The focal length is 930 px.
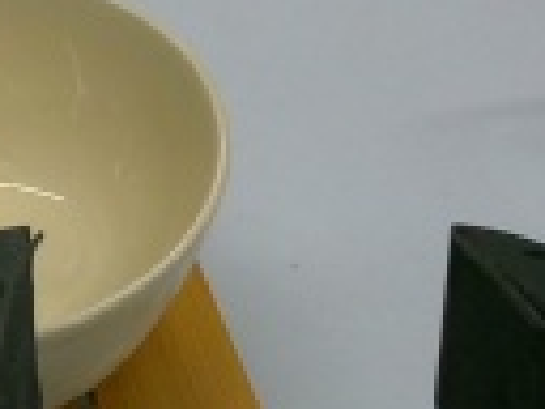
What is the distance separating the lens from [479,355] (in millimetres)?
96

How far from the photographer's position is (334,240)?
284mm

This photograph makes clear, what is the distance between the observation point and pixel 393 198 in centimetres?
30.1

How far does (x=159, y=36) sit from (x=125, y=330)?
0.265 feet

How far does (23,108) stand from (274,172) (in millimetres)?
88

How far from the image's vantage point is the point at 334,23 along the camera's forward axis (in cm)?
36.4

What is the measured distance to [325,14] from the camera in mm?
368

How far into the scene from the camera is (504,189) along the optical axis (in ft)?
1.028

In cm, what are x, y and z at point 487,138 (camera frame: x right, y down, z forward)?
(7.3, -2.2, 32.9)

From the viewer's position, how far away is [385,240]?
11.32 inches

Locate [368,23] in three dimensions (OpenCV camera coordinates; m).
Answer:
(0.036, -0.070, 0.368)

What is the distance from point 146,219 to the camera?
0.230m

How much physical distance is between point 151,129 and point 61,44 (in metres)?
0.035

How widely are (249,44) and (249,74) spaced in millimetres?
18

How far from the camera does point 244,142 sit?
0.308m

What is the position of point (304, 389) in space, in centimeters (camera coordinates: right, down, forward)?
(0.8, 4.9, 24.4)
